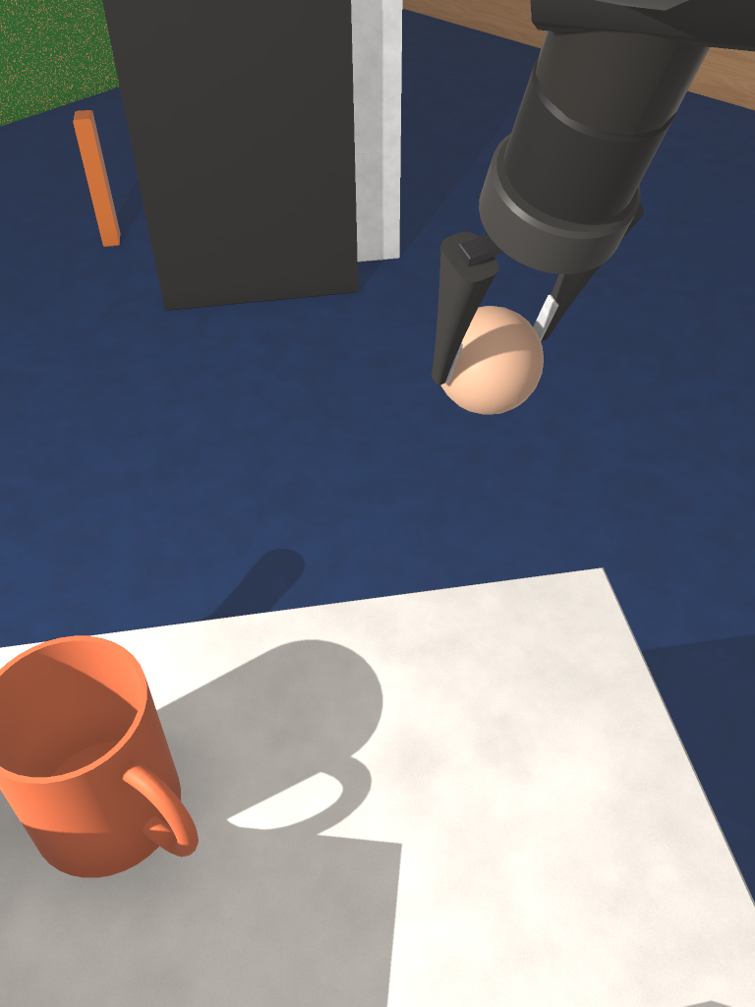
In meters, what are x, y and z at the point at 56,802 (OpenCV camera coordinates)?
(-0.146, 0.137, 0.411)

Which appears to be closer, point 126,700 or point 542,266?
point 542,266

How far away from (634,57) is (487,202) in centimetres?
10.8

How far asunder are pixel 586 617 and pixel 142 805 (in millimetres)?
299

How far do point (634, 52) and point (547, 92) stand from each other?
1.73 inches

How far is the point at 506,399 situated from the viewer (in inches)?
21.35

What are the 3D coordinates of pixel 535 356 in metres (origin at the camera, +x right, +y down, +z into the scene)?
(0.094, -0.088, 0.539)

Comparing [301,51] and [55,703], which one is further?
[301,51]

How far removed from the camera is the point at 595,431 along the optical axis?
1884 millimetres

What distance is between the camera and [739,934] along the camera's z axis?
0.447m

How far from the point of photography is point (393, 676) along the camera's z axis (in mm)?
557

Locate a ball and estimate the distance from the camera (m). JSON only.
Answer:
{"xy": [496, 363], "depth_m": 0.528}

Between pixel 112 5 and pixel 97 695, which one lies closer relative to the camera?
pixel 97 695

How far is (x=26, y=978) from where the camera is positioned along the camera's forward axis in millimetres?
435

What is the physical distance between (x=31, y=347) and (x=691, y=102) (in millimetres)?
2373

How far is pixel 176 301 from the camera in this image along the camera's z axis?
7.217ft

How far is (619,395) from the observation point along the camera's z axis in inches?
77.46

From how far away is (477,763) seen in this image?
1.687ft
